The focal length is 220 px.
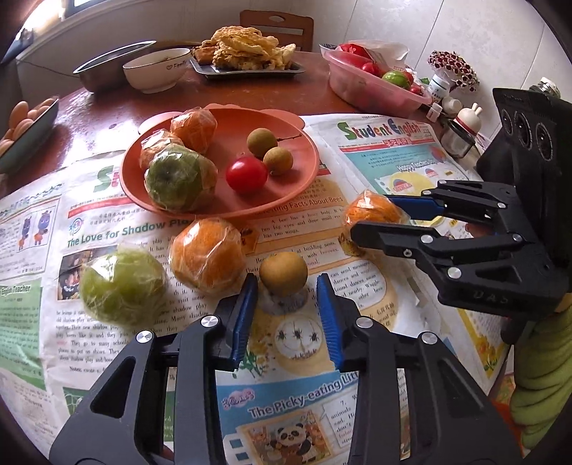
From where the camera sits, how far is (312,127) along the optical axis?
235 millimetres

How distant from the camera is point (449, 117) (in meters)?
0.427

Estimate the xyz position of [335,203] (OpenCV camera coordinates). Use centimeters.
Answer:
(4.1, -2.1, 17.7)

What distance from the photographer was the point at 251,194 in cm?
16.2

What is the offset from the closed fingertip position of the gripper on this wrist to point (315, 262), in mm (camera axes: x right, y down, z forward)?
(20, -13, 13)

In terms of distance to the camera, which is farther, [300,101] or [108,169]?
[300,101]

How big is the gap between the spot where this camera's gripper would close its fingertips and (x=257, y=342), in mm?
38

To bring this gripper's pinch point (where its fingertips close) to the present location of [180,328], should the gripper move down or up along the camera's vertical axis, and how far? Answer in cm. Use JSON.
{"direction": "down", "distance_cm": 2.1}

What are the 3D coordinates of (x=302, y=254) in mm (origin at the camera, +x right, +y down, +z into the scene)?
(11, 17, 145)

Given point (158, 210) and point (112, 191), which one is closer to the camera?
point (158, 210)

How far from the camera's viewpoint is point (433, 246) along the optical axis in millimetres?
94

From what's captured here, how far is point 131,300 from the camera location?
7.9 centimetres

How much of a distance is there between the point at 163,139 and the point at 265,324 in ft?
0.477

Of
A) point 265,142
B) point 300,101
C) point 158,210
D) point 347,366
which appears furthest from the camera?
point 300,101

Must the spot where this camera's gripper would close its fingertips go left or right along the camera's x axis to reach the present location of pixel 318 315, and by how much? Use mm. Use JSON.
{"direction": "right", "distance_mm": 20}

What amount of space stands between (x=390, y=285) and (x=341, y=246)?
4.7cm

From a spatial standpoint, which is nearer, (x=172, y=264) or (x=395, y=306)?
(x=172, y=264)

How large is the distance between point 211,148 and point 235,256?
0.126 m

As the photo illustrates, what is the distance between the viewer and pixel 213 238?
98 mm

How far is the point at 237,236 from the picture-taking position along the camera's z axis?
107 millimetres

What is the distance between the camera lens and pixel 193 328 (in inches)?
2.77

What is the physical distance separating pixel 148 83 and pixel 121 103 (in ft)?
0.193

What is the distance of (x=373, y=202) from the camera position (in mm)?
130

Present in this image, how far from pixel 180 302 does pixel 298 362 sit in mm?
76

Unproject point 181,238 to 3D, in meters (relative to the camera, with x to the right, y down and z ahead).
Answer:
(-0.050, 0.004, 0.098)

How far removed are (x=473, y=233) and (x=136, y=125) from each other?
36.6cm

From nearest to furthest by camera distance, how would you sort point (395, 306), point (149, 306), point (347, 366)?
point (347, 366) → point (149, 306) → point (395, 306)
